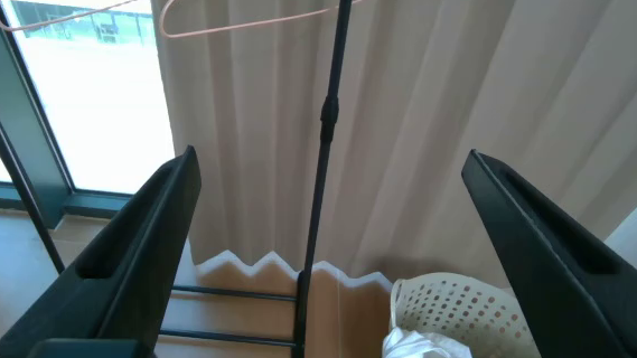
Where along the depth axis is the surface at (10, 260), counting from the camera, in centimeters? About 125.7 cm.
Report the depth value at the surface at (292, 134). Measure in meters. About 1.005 m.
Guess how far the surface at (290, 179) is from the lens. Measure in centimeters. About 111.4 cm.
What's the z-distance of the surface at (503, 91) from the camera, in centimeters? About 87.7 cm.
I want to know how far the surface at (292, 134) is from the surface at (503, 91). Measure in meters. About 0.531 m.
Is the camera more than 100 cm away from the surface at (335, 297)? Yes.
